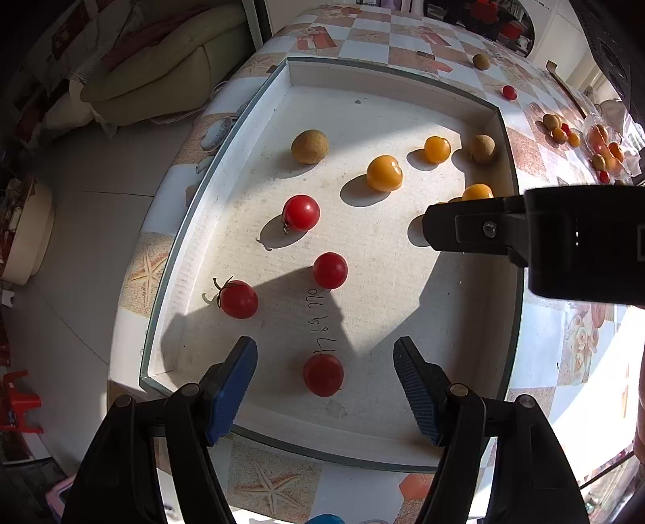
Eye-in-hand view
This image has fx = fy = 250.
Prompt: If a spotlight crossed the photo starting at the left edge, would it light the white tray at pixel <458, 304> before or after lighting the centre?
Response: After

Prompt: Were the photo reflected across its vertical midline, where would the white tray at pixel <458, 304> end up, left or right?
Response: Left

